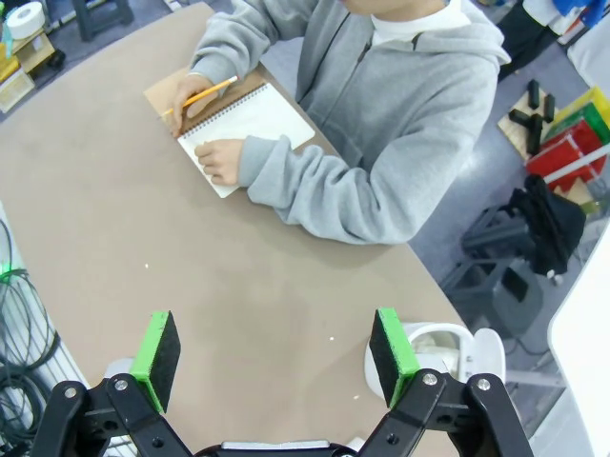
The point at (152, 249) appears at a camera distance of 21 inches.
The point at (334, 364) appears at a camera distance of 21 inches.
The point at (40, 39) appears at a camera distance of 50 inches.
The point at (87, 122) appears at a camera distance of 22 inches.
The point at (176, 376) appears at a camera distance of 19 inches.
